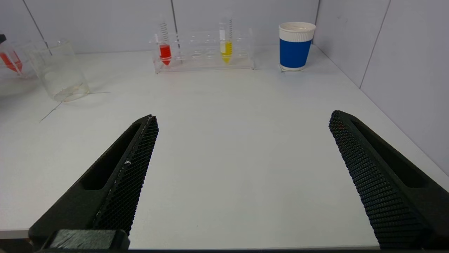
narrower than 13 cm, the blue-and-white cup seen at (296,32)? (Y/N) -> Y
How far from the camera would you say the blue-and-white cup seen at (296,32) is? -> The camera is separated from the blue-and-white cup seen at (296,32) by 46.3 cm.
